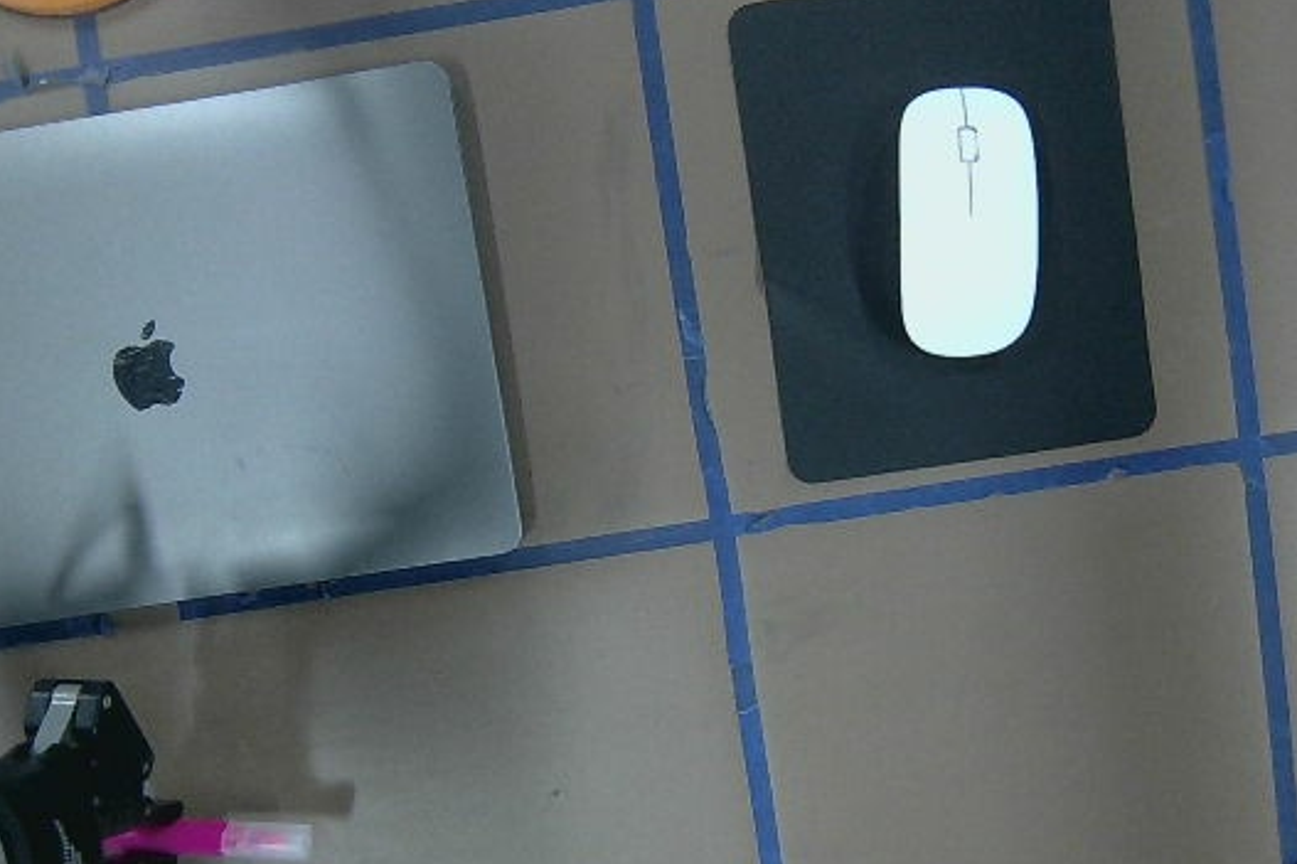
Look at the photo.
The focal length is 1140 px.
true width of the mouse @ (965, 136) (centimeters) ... 6
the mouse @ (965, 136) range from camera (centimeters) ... 47
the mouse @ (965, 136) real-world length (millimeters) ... 109
